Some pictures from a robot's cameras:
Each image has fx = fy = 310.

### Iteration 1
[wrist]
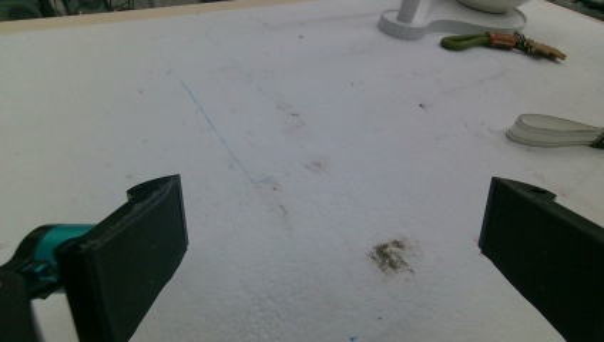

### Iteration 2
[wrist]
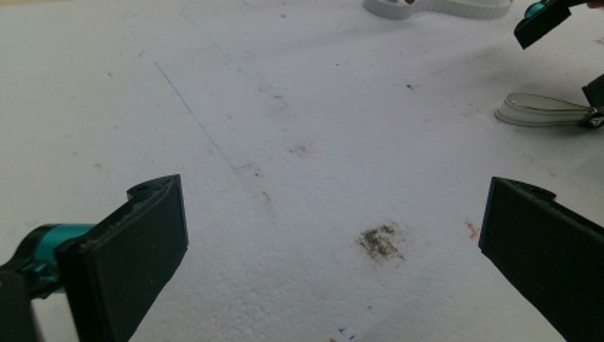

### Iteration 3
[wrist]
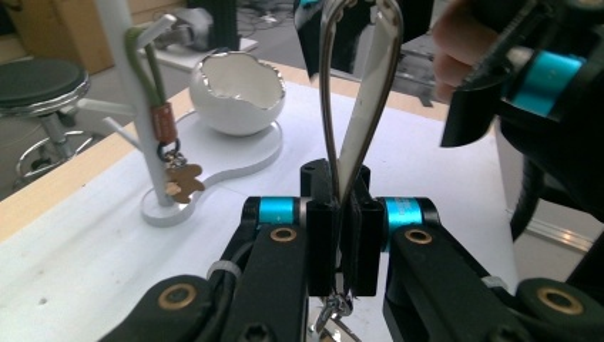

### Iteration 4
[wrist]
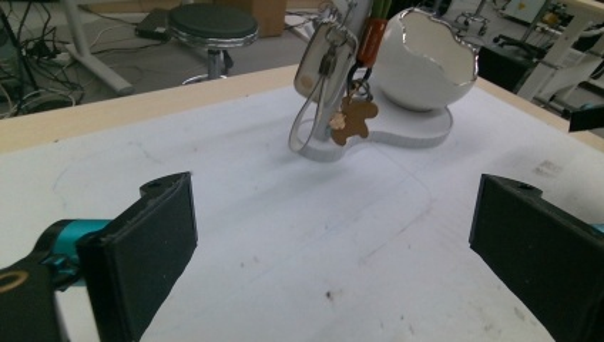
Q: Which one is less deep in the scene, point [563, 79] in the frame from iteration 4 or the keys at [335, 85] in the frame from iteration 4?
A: keys at [335, 85] in the frame from iteration 4
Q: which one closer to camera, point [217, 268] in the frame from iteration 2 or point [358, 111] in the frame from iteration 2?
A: point [217, 268] in the frame from iteration 2
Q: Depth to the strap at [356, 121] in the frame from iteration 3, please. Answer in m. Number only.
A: 0.087
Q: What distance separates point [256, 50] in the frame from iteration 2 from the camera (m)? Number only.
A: 0.269
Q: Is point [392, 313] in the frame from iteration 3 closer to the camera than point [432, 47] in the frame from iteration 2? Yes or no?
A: Yes
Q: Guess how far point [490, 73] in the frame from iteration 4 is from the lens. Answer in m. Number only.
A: 1.876
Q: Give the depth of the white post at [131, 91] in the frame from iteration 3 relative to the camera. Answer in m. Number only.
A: 0.256
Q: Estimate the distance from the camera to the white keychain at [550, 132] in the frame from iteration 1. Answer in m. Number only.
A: 0.240
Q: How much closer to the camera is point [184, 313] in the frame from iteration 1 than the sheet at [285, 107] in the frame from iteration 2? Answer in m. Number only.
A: 0.087
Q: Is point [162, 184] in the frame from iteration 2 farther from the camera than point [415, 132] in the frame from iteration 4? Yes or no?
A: No
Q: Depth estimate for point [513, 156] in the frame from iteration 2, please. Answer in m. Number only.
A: 0.218
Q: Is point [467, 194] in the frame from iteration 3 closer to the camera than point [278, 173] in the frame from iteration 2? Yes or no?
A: No
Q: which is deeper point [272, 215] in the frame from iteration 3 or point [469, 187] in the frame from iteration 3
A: point [469, 187] in the frame from iteration 3
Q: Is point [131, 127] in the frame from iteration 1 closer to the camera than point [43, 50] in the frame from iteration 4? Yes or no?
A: Yes
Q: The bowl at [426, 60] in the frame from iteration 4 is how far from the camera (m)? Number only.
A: 0.339
